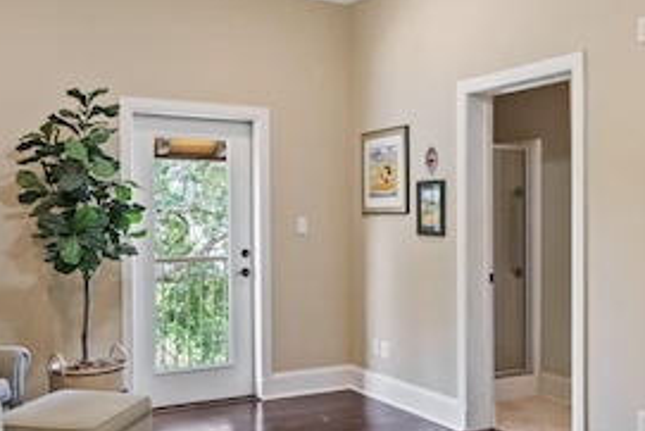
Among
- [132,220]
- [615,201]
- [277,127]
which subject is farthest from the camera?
[277,127]

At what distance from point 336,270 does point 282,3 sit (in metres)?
2.05

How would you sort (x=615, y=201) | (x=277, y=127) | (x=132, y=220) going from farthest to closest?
(x=277, y=127) → (x=132, y=220) → (x=615, y=201)

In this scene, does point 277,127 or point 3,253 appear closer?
point 3,253

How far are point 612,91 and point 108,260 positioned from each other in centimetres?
314

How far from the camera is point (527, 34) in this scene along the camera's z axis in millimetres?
3881

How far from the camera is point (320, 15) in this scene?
5.43 metres

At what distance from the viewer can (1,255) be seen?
437 centimetres

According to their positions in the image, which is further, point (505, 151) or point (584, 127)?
point (505, 151)

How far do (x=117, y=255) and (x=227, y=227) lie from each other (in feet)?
3.38

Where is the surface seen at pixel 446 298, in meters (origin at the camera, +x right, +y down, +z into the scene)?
(0.80, 0.53, 4.57)

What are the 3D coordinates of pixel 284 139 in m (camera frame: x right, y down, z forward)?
(-0.28, -0.57, 5.29)

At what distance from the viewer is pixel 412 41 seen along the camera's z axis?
4.82 metres

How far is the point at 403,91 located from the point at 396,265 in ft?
3.99

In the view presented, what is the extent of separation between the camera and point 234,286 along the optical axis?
525 cm

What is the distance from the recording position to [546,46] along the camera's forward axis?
3760mm

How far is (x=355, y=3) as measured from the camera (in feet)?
18.0

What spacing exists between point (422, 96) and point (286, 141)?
1112 mm

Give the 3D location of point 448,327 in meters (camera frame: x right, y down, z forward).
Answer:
(0.81, 0.71, 4.55)

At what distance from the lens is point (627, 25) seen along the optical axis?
10.8ft

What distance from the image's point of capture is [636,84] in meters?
3.26

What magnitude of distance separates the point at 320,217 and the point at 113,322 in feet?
5.48
